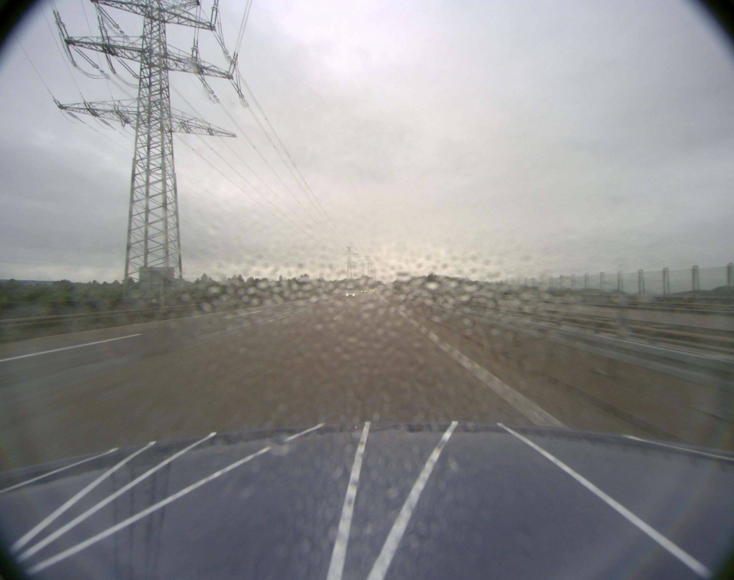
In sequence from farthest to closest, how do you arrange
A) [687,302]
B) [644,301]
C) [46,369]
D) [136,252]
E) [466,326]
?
[136,252], [644,301], [687,302], [466,326], [46,369]

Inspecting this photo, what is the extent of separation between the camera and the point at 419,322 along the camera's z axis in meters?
12.3

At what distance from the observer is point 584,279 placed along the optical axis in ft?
101

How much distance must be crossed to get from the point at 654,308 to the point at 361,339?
28.6m

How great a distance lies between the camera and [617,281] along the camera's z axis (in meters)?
26.7

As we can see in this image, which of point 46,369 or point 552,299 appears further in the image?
point 552,299

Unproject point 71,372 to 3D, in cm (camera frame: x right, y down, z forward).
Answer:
(-677, 182, 588)

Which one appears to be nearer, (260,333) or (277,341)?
(277,341)

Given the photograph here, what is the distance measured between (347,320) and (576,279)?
3224 cm

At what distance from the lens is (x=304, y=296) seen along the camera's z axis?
177ft

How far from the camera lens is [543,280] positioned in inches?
1502

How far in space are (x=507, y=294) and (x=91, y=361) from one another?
50310mm

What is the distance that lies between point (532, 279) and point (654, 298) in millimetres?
17919

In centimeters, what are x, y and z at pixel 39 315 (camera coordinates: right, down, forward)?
(-1527, 103, 1196)

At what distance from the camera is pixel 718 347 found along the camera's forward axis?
4386mm

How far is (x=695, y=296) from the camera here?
65.8 ft

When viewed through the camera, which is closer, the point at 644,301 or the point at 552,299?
the point at 644,301

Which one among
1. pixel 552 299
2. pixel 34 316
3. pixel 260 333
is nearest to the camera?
pixel 260 333

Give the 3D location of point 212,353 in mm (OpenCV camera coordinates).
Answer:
(-4484, 1744, 7407)

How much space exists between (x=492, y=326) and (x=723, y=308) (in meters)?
23.2

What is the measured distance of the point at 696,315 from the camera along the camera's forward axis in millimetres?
17503

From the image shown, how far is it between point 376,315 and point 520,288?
38.4 metres

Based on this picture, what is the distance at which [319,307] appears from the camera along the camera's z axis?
24.7m
